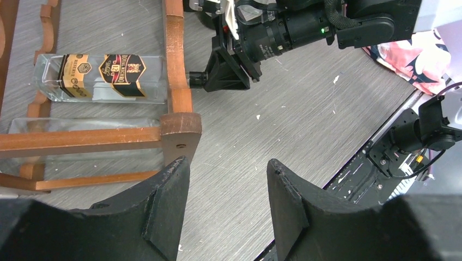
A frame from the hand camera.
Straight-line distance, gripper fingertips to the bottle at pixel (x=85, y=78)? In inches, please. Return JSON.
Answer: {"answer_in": 11.8}
